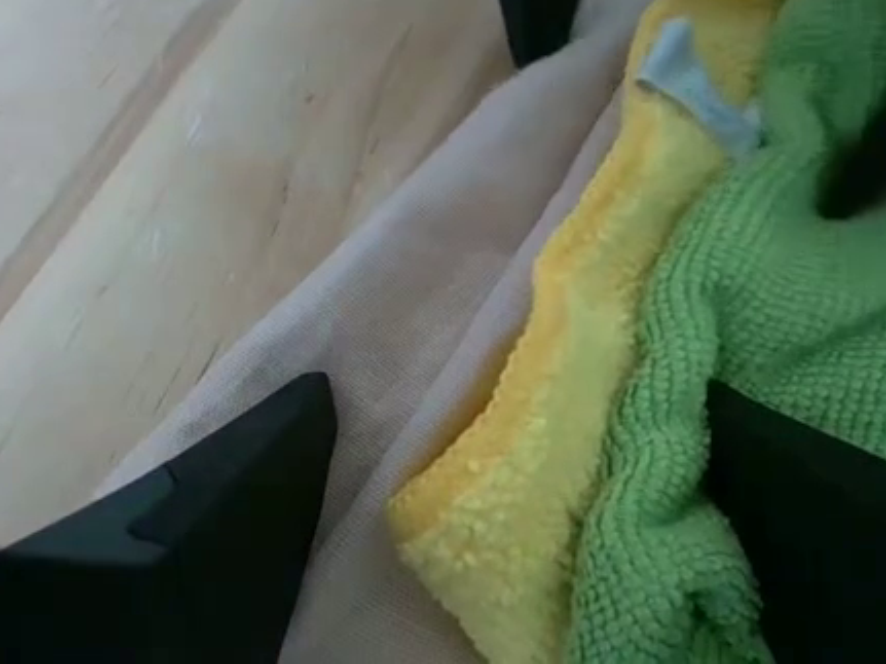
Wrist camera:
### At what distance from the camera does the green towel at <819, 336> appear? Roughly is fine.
about 103 mm

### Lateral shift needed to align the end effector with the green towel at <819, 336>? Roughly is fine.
right 47 mm

